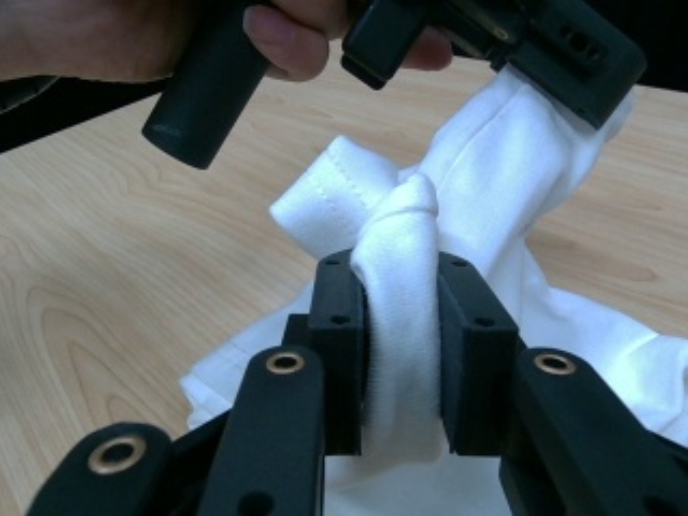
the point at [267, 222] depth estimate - 31cm
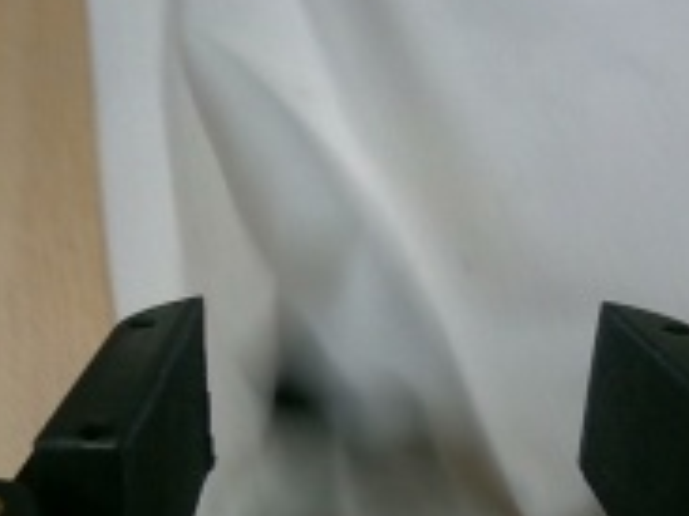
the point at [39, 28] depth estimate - 21cm
